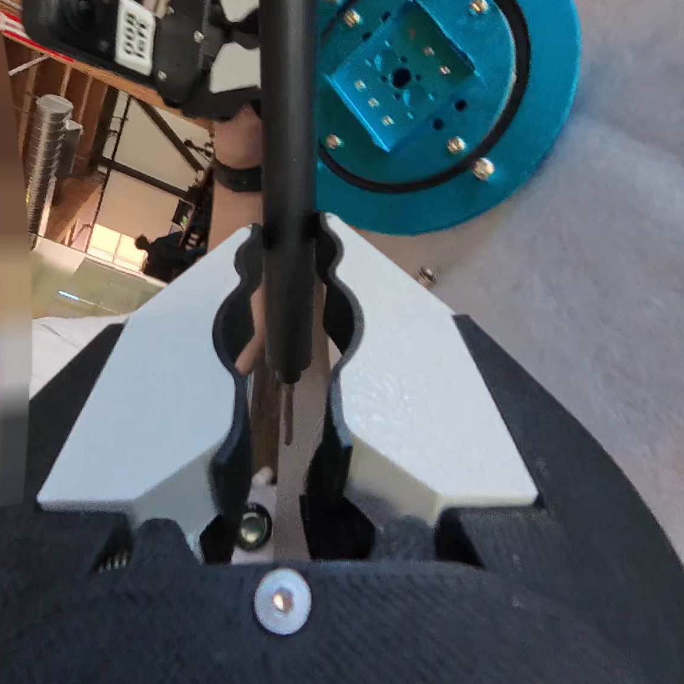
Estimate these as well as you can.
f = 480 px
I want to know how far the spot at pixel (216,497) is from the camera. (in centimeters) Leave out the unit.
7.6

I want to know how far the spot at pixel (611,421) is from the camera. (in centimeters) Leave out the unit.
12.4

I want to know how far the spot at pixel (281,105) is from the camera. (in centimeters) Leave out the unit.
11.8

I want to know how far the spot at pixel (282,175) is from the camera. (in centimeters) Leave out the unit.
12.8

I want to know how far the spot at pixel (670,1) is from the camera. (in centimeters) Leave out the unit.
14.3

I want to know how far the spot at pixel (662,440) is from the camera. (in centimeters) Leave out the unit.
11.3

